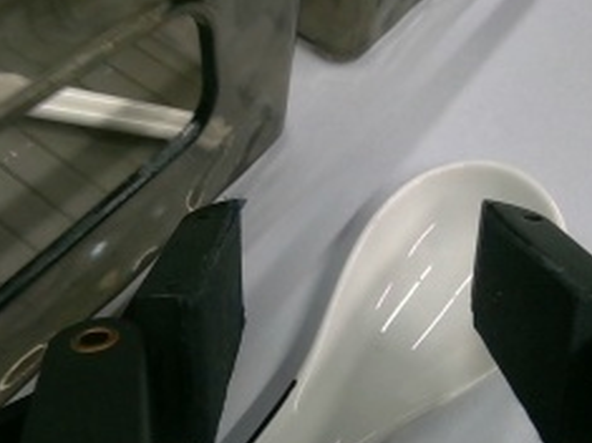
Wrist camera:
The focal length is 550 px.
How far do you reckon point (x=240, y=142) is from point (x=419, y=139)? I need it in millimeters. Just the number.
55
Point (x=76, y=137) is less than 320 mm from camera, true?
yes
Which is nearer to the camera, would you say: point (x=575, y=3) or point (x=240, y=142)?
point (x=240, y=142)
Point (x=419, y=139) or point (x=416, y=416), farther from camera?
point (x=419, y=139)
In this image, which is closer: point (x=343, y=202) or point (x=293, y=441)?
point (x=293, y=441)
